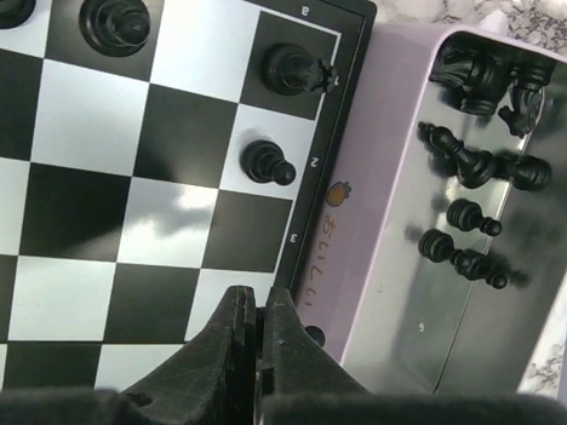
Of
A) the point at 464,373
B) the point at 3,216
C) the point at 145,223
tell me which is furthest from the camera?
the point at 464,373

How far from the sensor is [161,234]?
0.621ft

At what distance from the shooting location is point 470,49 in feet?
0.713

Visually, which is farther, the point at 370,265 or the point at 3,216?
the point at 370,265

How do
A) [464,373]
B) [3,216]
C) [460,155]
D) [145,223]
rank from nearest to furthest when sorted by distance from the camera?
[3,216] → [145,223] → [460,155] → [464,373]

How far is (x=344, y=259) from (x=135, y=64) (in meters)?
0.103

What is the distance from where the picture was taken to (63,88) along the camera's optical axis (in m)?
0.161

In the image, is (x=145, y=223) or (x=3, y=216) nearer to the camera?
(x=3, y=216)

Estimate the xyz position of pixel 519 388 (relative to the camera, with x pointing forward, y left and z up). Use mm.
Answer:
(261, -119, -89)

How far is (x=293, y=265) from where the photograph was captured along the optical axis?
0.218m

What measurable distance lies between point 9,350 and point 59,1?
0.116 m

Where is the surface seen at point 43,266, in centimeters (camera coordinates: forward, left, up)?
(17.5, 8.0, -1.8)

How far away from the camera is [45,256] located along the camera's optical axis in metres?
0.174

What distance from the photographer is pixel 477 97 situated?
0.237 m

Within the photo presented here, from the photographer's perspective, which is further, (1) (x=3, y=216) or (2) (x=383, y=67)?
(2) (x=383, y=67)

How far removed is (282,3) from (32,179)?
10.1 cm

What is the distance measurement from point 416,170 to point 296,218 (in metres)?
0.072

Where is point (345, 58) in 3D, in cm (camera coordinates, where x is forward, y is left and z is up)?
(19.8, -2.3, 5.7)

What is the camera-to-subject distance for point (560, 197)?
253mm

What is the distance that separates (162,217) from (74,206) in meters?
0.030

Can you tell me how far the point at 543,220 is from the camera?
0.260 m

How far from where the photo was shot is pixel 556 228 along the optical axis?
0.253m

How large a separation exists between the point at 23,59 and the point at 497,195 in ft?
0.743
